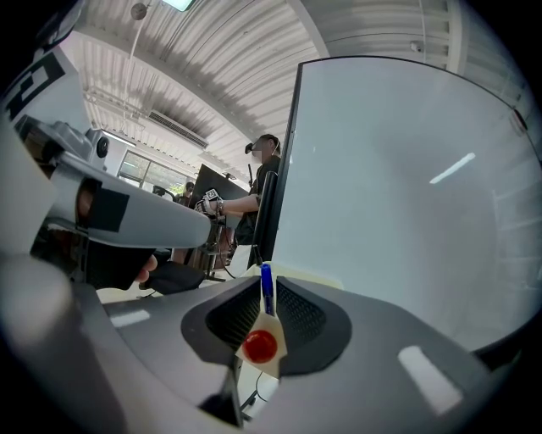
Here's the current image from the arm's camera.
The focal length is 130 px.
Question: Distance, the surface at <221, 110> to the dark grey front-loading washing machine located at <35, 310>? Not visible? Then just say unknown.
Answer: unknown

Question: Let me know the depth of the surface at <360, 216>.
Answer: approximately 17.6 cm

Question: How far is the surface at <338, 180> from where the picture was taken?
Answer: approximately 20.2 cm

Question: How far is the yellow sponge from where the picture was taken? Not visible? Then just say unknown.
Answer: unknown

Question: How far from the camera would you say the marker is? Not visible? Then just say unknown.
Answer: approximately 9.7 cm

